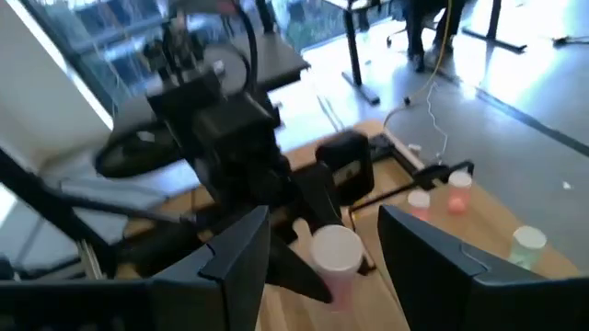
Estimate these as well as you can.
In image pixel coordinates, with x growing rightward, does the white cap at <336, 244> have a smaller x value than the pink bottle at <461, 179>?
Yes.

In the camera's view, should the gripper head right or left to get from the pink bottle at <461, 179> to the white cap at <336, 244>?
Left.

